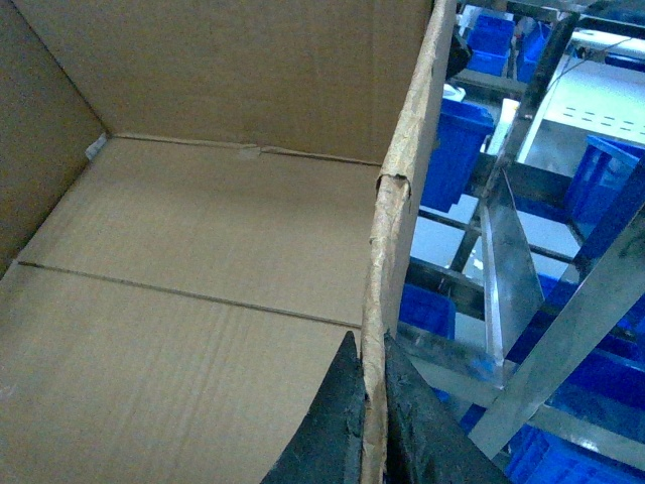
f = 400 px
Query: Report the depth value at the spot at 138,314. (Unit: centimeters) Format: JSON
Result: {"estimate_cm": 28.4}
Query: Using depth, how far is the spot at 210,292 from the spot at 27,278 in centimeters? Format: JSON
Result: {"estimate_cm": 14.6}
Query: Depth estimate for the spot at 16,183, please. (Unit: centimeters) Format: JSON
Result: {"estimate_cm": 31.1}
Query: Measure how far the spot at 138,314 and the spot at 16,183 are from each other. (Unit: centimeters) Format: JSON
Result: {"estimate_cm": 14.7}
